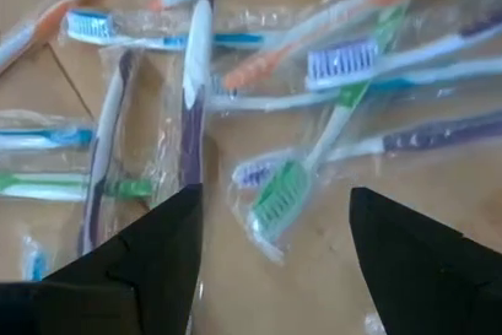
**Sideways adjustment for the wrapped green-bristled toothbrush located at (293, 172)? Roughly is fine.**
Right 0.01 metres

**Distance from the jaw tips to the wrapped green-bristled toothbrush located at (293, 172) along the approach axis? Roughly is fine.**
0.04 metres

